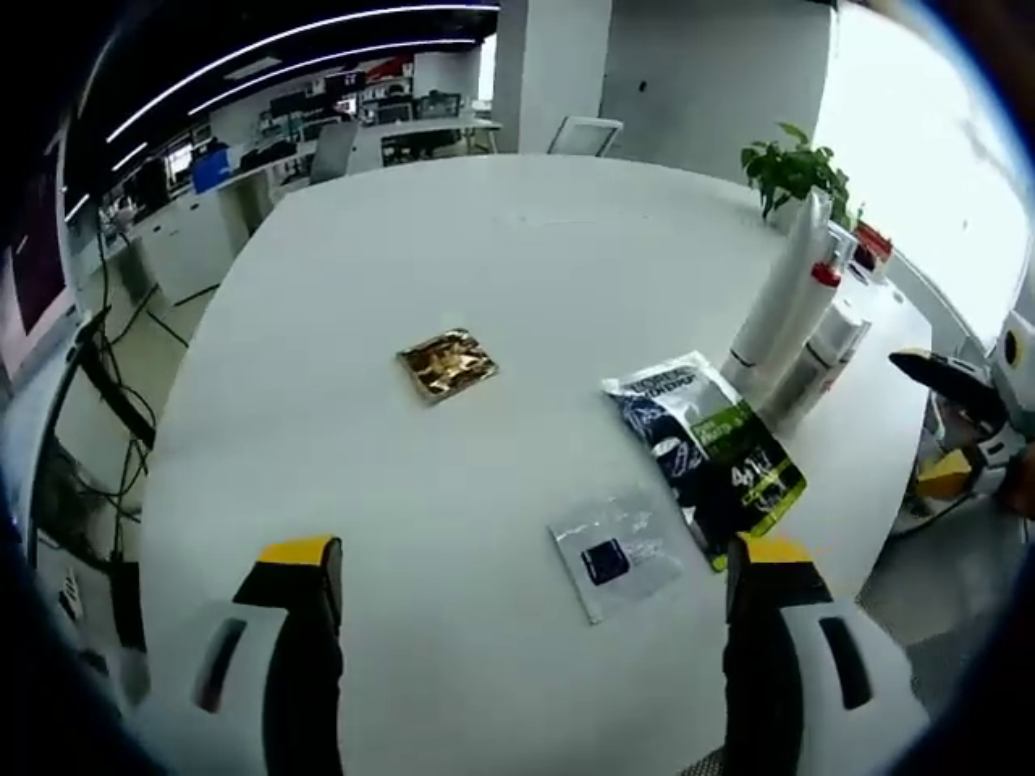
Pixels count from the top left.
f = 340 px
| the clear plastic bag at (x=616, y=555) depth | 173 mm |
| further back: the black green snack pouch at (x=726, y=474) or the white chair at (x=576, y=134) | The white chair |
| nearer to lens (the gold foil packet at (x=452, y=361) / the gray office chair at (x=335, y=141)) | The gold foil packet |
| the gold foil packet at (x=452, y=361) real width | 59 mm |
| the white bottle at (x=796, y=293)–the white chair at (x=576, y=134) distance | 1157 mm |
